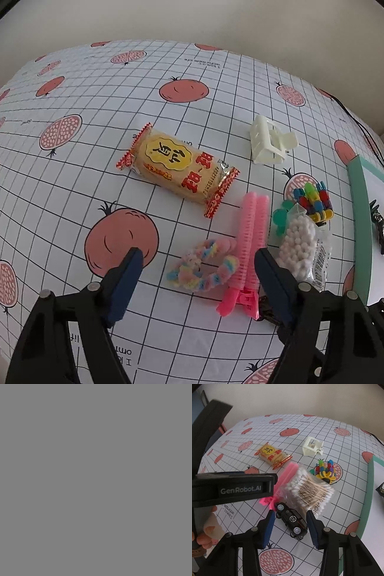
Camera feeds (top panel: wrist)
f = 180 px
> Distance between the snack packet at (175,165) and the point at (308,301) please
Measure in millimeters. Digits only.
133
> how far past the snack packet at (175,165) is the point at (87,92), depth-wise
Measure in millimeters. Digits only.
73
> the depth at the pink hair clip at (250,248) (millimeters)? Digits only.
130
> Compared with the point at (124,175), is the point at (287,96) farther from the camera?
yes
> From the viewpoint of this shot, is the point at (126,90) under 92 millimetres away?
no
